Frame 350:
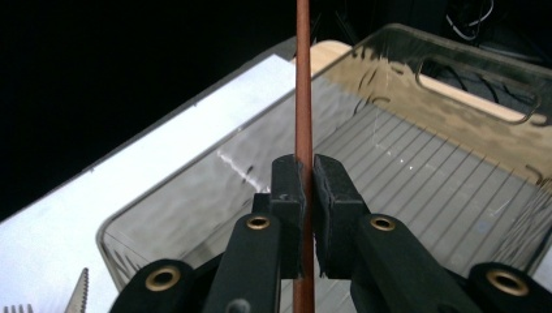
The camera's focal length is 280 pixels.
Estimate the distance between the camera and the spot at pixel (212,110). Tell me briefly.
About 310 mm.
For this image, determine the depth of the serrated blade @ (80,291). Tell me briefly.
The serrated blade @ (80,291) sits about 204 mm away.
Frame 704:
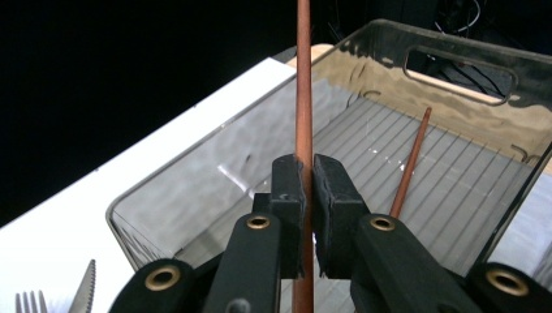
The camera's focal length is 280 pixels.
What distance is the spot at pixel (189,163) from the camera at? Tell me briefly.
Close to 184 mm.
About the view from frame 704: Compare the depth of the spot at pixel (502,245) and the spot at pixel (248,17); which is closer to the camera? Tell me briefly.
Looks like the spot at pixel (502,245).
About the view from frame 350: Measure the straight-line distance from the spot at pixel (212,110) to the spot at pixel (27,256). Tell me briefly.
Roughly 204 mm.
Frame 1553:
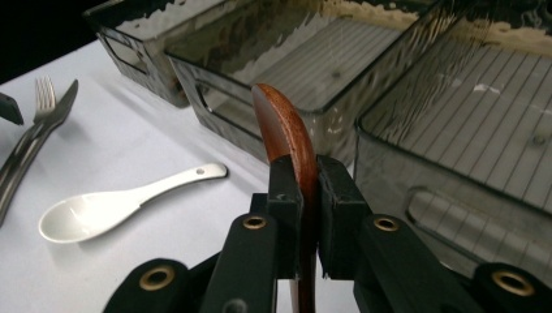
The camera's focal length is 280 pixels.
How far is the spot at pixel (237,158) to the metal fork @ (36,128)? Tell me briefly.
Close to 248 mm.
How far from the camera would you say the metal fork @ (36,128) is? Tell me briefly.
Depth: 313 mm.
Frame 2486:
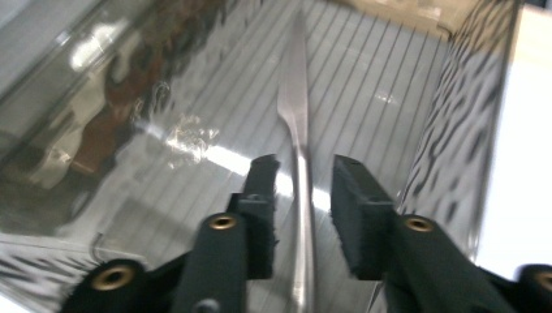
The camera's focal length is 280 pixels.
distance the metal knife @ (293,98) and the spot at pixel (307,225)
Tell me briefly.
It comes to 86 mm.
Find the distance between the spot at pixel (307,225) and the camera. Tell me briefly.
About 163 mm.
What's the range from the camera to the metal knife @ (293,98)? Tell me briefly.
It's about 195 mm away.
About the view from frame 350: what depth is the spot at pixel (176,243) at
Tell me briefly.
It's about 198 mm away.
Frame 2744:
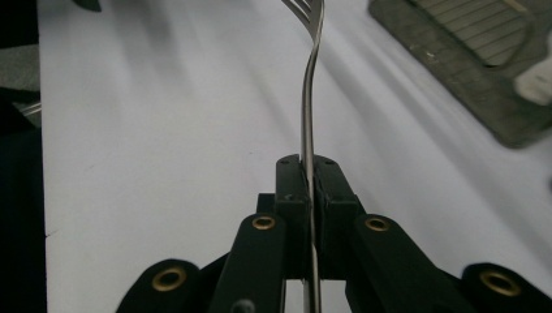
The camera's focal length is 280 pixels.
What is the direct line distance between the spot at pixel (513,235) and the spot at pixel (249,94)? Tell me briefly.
Looks like 169 mm.
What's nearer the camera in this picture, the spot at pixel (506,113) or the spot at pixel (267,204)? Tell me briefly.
The spot at pixel (267,204) is the nearer one.
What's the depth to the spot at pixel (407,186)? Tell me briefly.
Maybe 155 mm.
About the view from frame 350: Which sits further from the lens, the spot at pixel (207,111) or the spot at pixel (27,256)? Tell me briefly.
The spot at pixel (207,111), by depth.
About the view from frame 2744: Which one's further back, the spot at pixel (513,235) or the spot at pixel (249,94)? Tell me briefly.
The spot at pixel (249,94) is the more distant one.
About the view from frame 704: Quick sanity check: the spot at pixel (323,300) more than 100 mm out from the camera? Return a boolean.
true
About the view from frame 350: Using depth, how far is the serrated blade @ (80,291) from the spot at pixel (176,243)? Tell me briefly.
Close to 82 mm.
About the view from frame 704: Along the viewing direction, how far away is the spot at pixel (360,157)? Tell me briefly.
I'd say 245 mm.
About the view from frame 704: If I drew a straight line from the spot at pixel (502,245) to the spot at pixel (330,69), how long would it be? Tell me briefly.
Around 177 mm.
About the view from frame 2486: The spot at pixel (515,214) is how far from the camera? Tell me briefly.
Looks like 165 mm.
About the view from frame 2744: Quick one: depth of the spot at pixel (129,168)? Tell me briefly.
It's roughly 182 mm from the lens.
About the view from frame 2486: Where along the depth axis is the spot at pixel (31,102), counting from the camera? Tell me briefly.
It's roughly 115 mm from the lens.
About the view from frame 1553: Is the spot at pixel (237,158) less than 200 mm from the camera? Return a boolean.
false
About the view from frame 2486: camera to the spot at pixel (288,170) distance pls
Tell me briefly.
I'd say 175 mm.
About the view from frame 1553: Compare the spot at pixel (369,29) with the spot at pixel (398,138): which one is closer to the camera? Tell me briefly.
The spot at pixel (398,138) is closest.
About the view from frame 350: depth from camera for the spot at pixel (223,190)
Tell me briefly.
Depth: 204 mm.
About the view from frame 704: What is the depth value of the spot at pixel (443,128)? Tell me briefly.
About 252 mm.
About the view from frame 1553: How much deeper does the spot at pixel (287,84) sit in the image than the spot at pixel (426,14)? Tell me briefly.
The spot at pixel (287,84) is 101 mm farther back.
